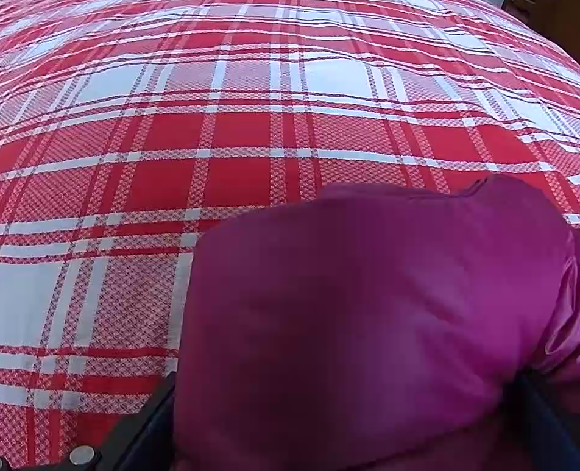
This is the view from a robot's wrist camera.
Find the distance between the shiny magenta padded jacket @ [378, 334] and the camera. Use a full sentence.
The shiny magenta padded jacket @ [378, 334] is at a depth of 8.2 cm.
Find the distance between the surface at [431, 153] and the camera. Use a full sentence.
The surface at [431, 153] is at a depth of 19.8 cm.
Find the distance between the surface at [137, 392] and the camera. Use a full sentence.
The surface at [137, 392] is at a depth of 10.7 cm.
Find the distance between the surface at [345, 399] and the camera. Use a full sentence.
The surface at [345, 399] is at a depth of 8.0 cm.
